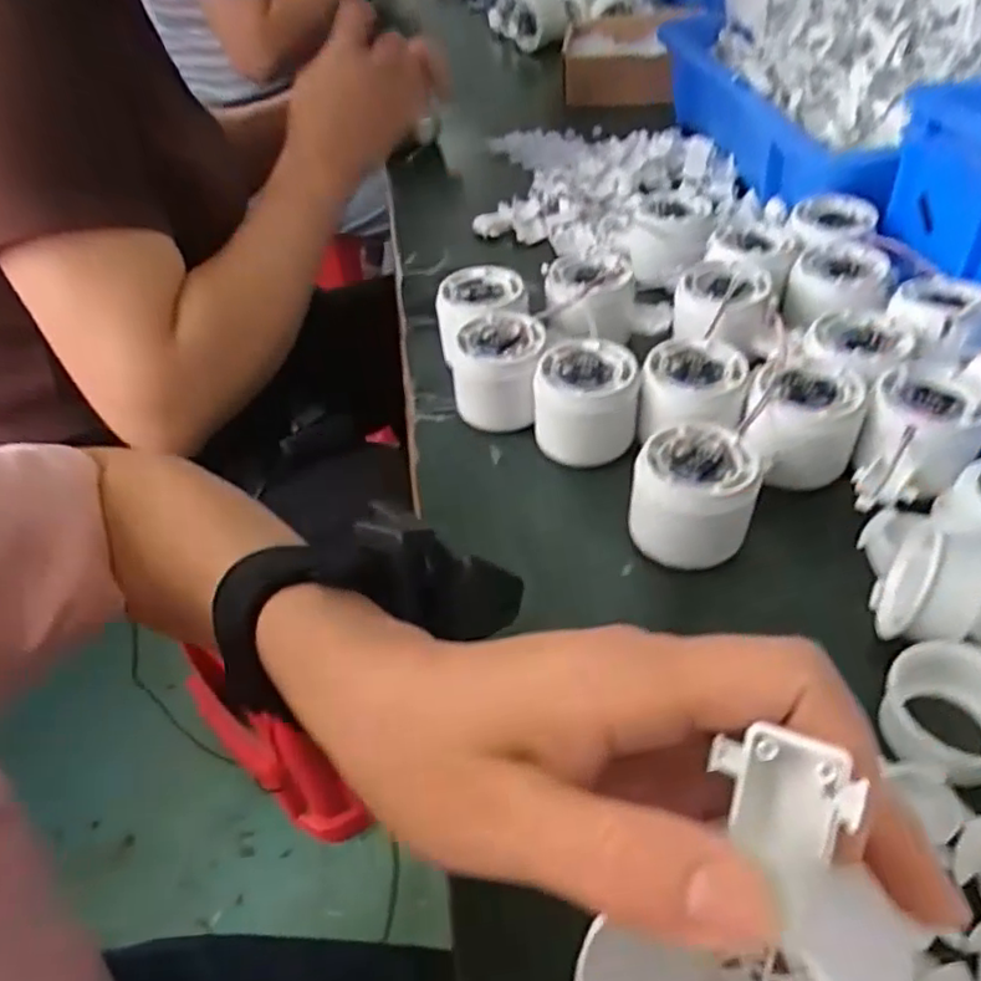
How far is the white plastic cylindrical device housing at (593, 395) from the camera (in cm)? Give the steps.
Edges: (586, 338), (586, 468)
True size ≈ 7.5 cm
Apparent size = 468 - 338 = 130 px
Focal length ≈ 750 px
Distance from the camera = focal length · true size / apparent size = 750 · 7.5 / 130 = 43.3 cm
